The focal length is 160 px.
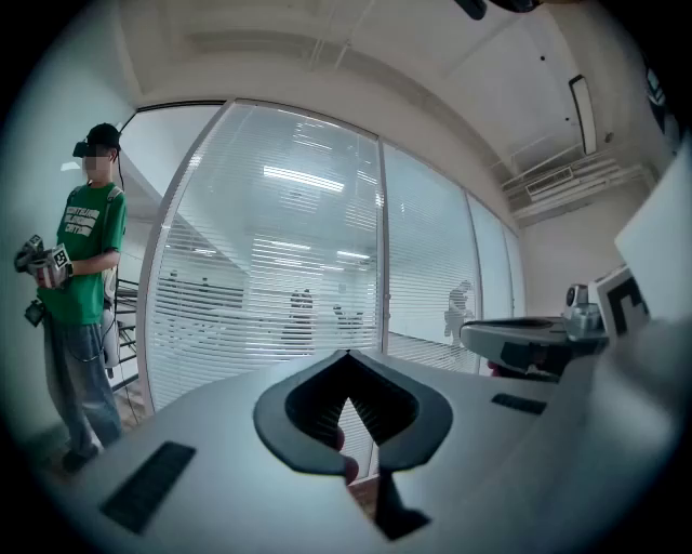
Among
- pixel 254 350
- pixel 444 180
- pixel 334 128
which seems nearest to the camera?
pixel 254 350

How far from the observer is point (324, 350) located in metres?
0.625

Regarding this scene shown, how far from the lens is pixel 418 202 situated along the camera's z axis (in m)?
0.853

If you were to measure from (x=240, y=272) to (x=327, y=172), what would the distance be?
21.99 inches

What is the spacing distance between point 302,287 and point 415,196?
796mm

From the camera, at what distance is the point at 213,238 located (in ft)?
1.609

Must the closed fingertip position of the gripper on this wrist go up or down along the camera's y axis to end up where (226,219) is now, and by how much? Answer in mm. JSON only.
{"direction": "up", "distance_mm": 263}

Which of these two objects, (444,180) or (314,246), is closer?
(314,246)

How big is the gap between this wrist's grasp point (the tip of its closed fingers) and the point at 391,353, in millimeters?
731

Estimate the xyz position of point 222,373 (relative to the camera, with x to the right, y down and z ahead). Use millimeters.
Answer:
(-466, 369, 469)

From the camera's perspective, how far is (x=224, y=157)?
49.8 centimetres

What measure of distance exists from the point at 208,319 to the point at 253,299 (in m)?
0.188

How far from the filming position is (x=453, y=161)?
1.039 meters

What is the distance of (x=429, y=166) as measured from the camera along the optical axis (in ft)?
3.053

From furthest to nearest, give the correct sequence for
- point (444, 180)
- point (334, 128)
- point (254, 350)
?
point (444, 180), point (334, 128), point (254, 350)

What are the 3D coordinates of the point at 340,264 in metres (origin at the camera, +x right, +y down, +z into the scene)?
(-0.027, -0.045, 0.668)

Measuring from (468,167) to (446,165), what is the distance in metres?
0.437

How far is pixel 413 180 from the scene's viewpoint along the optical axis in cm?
85.6

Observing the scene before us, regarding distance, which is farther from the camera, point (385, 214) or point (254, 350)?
point (385, 214)

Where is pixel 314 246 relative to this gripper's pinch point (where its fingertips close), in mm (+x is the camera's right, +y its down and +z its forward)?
(-137, -169, 522)

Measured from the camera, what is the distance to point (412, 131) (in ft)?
2.969

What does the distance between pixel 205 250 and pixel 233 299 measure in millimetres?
205

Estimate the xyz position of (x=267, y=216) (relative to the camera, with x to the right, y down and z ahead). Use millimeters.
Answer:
(-302, -223, 568)

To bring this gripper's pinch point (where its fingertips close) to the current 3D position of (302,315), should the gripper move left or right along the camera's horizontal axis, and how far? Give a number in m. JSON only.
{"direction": "left", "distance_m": 0.178}

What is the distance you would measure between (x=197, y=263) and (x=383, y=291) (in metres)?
0.757

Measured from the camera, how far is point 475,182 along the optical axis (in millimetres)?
1148

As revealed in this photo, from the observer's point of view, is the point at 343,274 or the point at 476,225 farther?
the point at 476,225
